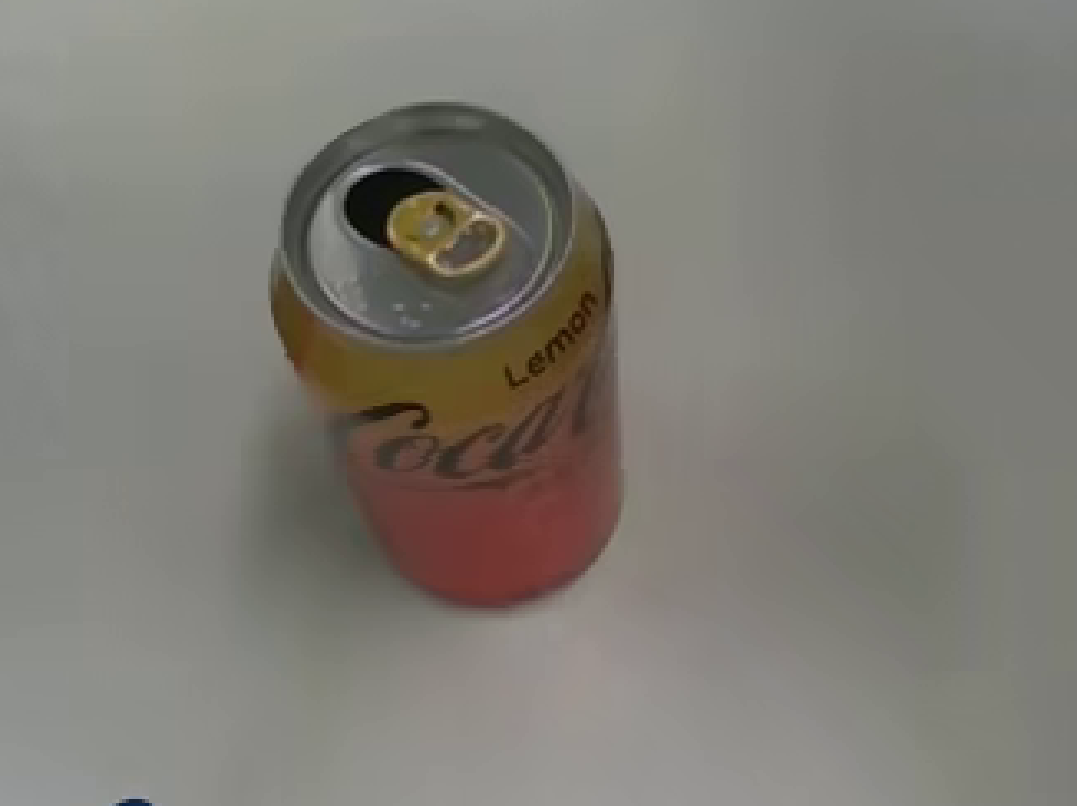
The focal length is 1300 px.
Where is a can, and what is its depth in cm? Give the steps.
Location: (457, 361)
Edges: (291, 363), (614, 348)
Size in the image = sqrt((614 - 291)^2 + (363 - 348)^2) = 323 px
Real size: about 6.1 cm
Depth = focal length * real size / size in the image = 1300 * 6.1 / 323 = 24.6 cm
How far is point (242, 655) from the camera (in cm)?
32.5
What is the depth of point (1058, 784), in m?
0.309
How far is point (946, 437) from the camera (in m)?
0.350
